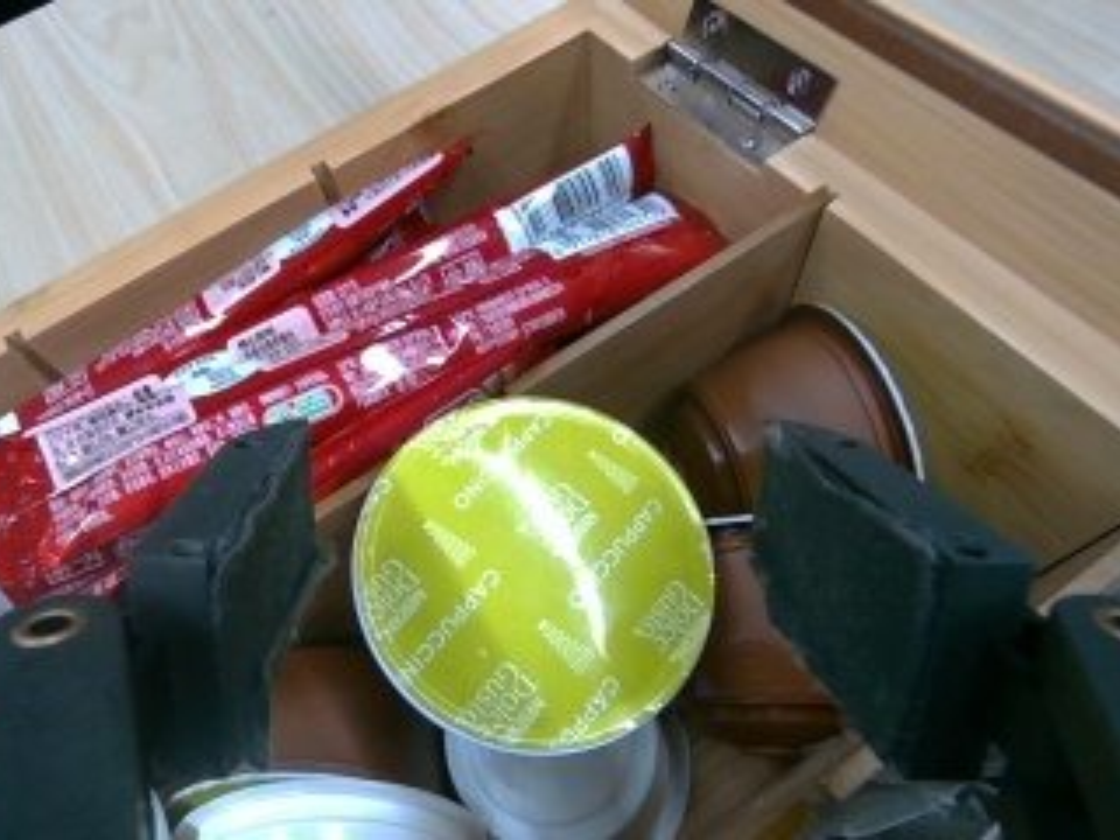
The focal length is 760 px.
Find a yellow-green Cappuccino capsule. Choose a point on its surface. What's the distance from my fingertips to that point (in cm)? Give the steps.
Where the fingertips would meet: pixel (527, 463), depth ≈ 11.2 cm
Yellow-green Cappuccino capsule: pixel (533, 568), depth ≈ 11.0 cm
Forward = object depth − fingertip depth = 11.0 − 11.2 = -0.2 cm
Right of the fingertips ≈ 0.1 cm
Down from the fingertips ≈ 1.5 cm
Distance = √(forward² + right² + down²) = √((-0.2)² + 0.1² + 1.5²) = 1.5 cm
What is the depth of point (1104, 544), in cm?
10.9
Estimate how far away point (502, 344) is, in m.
0.138
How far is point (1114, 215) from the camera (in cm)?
11.0
